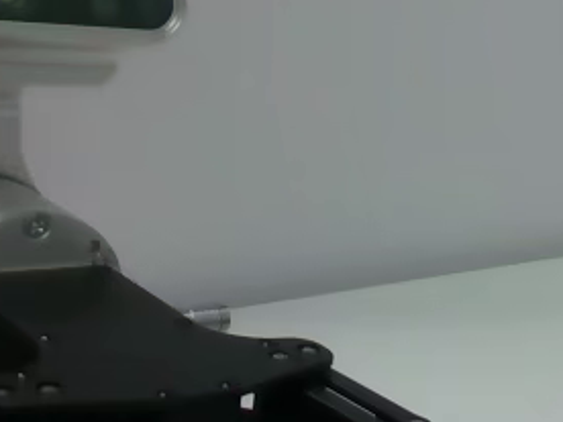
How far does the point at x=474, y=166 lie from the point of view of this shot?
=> Roughly 0.820 meters
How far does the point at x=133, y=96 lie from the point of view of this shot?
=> Roughly 0.787 meters
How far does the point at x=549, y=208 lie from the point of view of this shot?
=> Roughly 0.833 meters
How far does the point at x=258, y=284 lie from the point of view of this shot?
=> Roughly 0.813 meters
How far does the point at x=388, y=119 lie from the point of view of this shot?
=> Roughly 0.808 meters
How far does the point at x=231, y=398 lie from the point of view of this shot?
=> Roughly 0.293 meters
